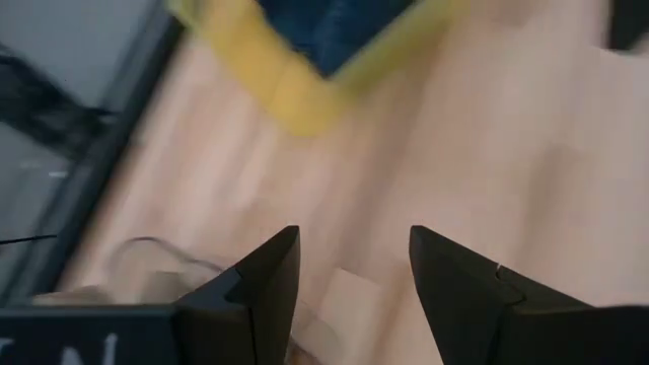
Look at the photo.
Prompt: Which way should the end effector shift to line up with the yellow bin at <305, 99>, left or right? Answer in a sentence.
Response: To center on the yellow bin at <305, 99>, the arm must translate left.

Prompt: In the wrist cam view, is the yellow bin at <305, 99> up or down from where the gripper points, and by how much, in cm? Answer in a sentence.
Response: Looking through the wrist camera, the vertical separation between the gripper's forward line and the yellow bin at <305, 99> is 2.5 centimeters up.

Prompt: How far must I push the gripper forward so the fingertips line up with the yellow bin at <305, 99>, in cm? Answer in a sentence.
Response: The yellow bin at <305, 99> lies ahead of the gripper tips, along the gripper axis, by 23.8 centimeters.

